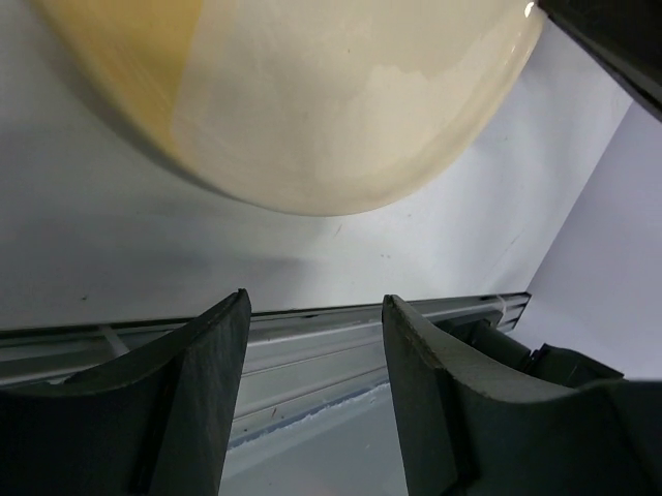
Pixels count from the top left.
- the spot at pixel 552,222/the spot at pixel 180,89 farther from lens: The spot at pixel 552,222
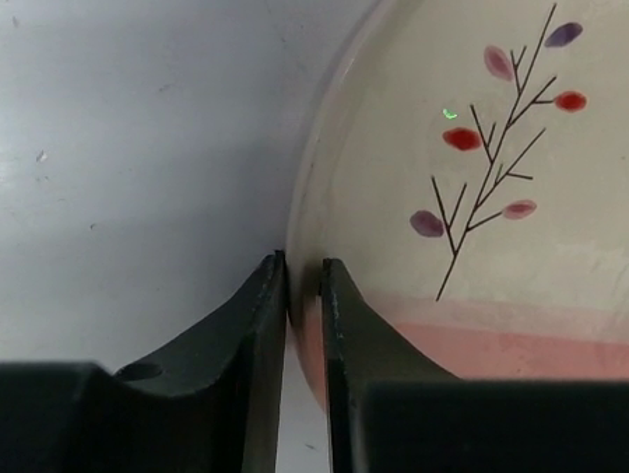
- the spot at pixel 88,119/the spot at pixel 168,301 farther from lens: The spot at pixel 168,301
